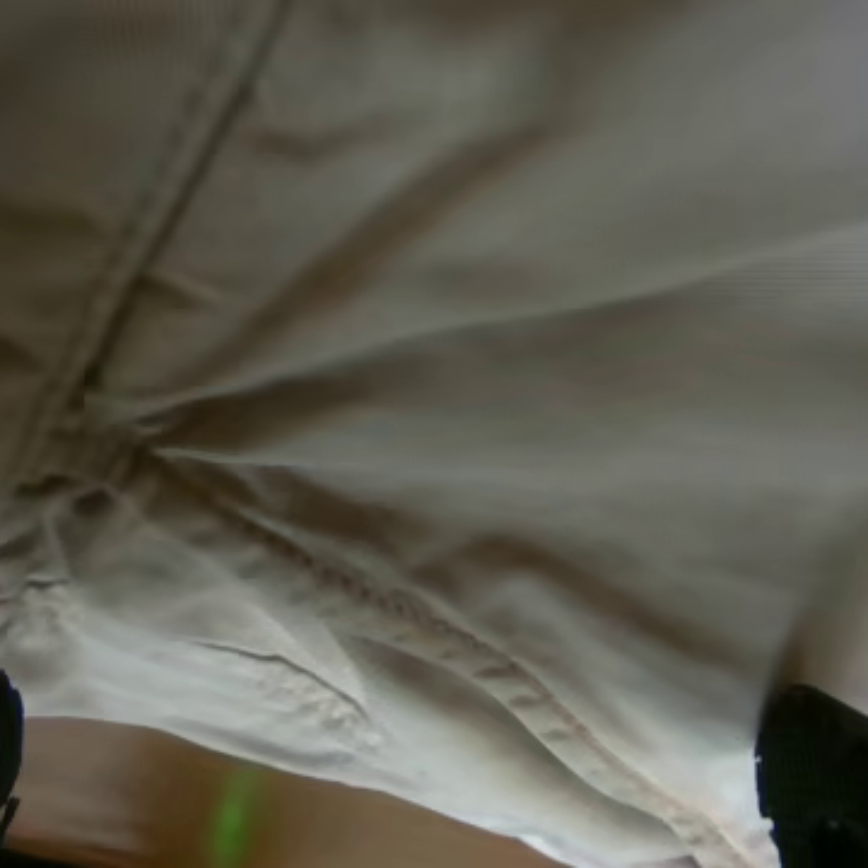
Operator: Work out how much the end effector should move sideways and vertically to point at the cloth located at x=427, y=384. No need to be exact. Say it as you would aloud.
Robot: right: zero centimetres, up: four centimetres
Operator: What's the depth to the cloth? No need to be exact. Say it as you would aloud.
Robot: ten centimetres
